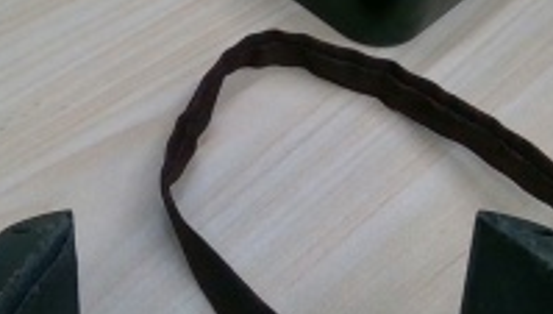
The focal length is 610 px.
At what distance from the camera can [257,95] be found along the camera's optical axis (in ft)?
0.651

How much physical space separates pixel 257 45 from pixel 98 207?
7.6 cm

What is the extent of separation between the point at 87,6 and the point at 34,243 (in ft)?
0.493

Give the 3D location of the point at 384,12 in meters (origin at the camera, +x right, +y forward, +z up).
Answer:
(0.034, 0.202, 0.046)

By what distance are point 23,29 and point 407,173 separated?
137 millimetres

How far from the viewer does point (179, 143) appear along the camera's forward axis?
18.2 cm

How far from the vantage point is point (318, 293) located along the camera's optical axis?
0.162m

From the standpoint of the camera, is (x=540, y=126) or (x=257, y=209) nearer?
(x=257, y=209)

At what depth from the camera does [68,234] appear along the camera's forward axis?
0.297 ft

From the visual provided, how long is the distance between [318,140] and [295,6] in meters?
0.058

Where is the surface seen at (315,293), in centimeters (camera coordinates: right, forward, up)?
(1.0, 16.2, -3.7)

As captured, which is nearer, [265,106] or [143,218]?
[143,218]

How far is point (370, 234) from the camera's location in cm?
17.4

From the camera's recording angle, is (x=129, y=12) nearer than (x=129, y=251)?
No

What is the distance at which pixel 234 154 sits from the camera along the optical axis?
18.5 centimetres

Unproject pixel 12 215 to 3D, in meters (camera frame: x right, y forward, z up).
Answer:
(-0.076, 0.165, -0.017)

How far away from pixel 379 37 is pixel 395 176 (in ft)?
0.172

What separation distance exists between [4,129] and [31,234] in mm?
109

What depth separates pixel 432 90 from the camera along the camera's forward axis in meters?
0.201

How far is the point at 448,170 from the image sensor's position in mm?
189

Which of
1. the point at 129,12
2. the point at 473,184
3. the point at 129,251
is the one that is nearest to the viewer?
the point at 129,251

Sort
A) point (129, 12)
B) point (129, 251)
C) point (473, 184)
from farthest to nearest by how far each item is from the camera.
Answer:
point (129, 12) → point (473, 184) → point (129, 251)

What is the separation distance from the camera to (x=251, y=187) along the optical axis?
7.03 inches
